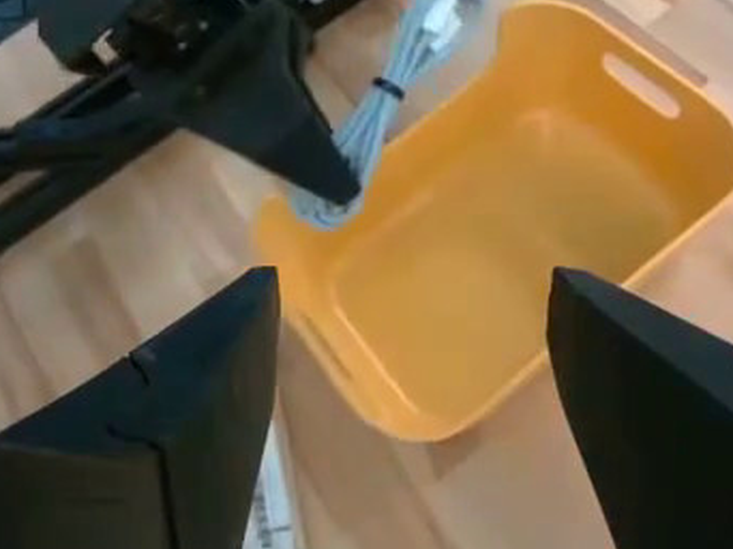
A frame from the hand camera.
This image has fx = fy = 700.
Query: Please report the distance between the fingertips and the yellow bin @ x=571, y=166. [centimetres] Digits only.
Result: 30.5
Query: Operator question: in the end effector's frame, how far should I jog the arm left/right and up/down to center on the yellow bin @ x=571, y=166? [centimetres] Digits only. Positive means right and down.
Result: (10.6, 7.1)
